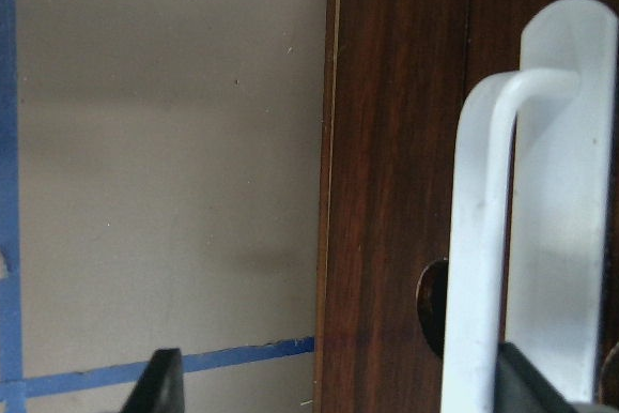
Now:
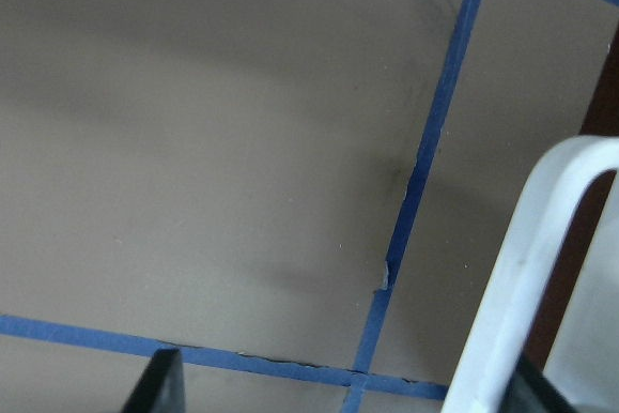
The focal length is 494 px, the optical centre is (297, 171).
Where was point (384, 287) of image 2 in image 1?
[4, 275]
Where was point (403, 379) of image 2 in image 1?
[75, 373]
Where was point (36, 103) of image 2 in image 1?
out of view
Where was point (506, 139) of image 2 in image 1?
[108, 73]
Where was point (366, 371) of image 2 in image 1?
[20, 379]
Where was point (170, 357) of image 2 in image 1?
on the gripper
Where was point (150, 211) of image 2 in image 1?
out of view
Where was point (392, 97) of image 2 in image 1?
out of view
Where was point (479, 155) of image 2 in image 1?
[79, 98]
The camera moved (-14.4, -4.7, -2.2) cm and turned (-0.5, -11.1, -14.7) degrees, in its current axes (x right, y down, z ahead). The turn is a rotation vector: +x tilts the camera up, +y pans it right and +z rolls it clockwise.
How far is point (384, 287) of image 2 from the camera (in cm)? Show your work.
Match in image 1: (4, 275)
Lens distortion: small
Corrected for the turn = (4, 275) rotated by (0.5, 11.1, 14.7) degrees = (107, 202)
Disparity in x = 107 − 384 = -277 px
Pixels from centre = 107 − 297 = -190 px
Depth = (focal length × move right − pixels from centre × move ahead) ÷ disparity = (494 × (-14.4) − (-190) × (-2.2)) ÷ (-277) = (-7113.6 − 418) ÷ (-277) = -7531.6 ÷ (-277) = 27.2 cm
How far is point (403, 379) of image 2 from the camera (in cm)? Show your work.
Match in image 1: (75, 373)
Lens distortion: small
Corrected for the turn = (75, 373) rotated by (0.5, 11.1, 14.7) degrees = (143, 307)
Disparity in x = 143 − 403 = -260 px
Pixels from centre = 143 − 297 = -154 px
Depth = (focal length × move right − pixels from centre × move ahead) ÷ disparity = (494 × (-14.4) − (-154) × (-2.2)) ÷ (-260) = (-7113.6 − 338.8) ÷ (-260) = -7452.4 ÷ (-260) = 28.7 cm
